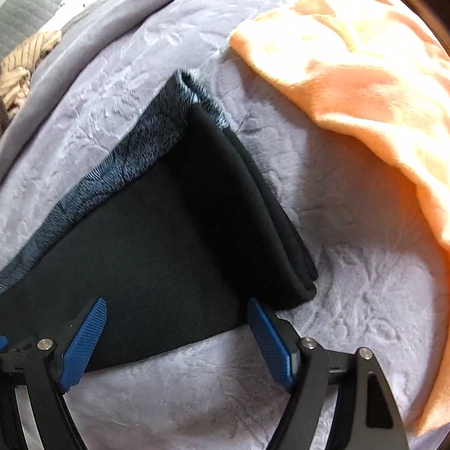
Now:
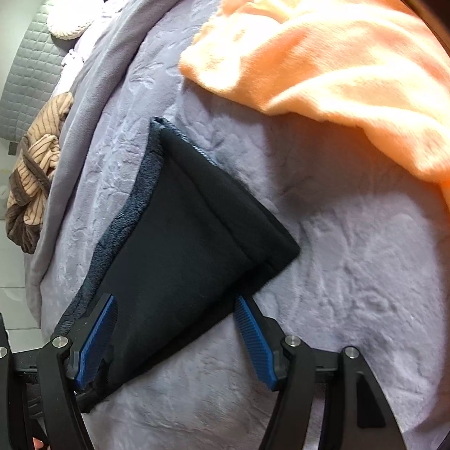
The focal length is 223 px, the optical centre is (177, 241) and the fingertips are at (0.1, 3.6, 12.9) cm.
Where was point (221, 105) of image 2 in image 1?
[266, 92]
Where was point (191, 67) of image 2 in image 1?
[246, 42]
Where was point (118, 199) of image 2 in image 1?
[92, 154]
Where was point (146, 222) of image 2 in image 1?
[132, 197]
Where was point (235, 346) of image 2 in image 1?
[233, 349]
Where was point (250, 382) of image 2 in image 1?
[248, 388]
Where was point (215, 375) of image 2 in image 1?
[202, 379]
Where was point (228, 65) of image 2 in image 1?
[289, 58]
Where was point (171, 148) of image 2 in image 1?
[197, 121]
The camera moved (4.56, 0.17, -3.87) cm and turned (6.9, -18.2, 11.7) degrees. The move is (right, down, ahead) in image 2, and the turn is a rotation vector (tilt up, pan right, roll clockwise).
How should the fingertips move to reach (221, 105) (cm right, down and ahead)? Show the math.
Match in image 1: (266, 92)
Lens distortion: significant, but it mostly cancels in the depth
With the camera's turn undone = (266, 92) rotated by (-6.9, 18.2, -11.7) degrees = (315, 84)
Disparity in x = 315 − 221 = 94 px
Pixels from centre = 315 − 177 = 138 px
Depth = (focal length × move right − pixels from centre × move ahead) ÷ disparity = (223 × 4.56 − 138 × (-3.87)) ÷ 94 = (1016.88 − (-534.06)) ÷ 94 = 1550.94 ÷ 94 = 16.5 cm
Right of the camera ≈ 3.8 cm
Down from the camera ≈ -11.8 cm
From the fingertips = (right, down, depth) − fingertips = (3.8, -11.8, 16.5) − (0.1, 3.6, 12.9) = (3.7, -15.4, 3.6) cm
Between the fingers? no
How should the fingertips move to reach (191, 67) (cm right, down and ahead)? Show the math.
Match in image 1: (246, 42)
Lens distortion: significant, but it mostly cancels in the depth
With the camera's turn undone = (246, 42) rotated by (-6.9, 18.2, -11.7) degrees = (279, 48)
Disparity in x = 279 − 191 = 88 px
Pixels from centre = 279 − 177 = 102 px
Depth = (focal length × move right − pixels from centre × move ahead) ÷ disparity = (223 × 4.56 − 102 × (-3.87)) ÷ 88 = (1016.88 − (-394.74)) ÷ 88 = 1411.62 ÷ 88 = 16.0 cm
Right of the camera ≈ 1.4 cm
Down from the camera ≈ -16.1 cm
From the fingertips = (right, down, depth) − fingertips = (1.4, -16.1, 16.0) − (0.1, 3.6, 12.9) = (1.3, -19.7, 3.1) cm
Between the fingers? no
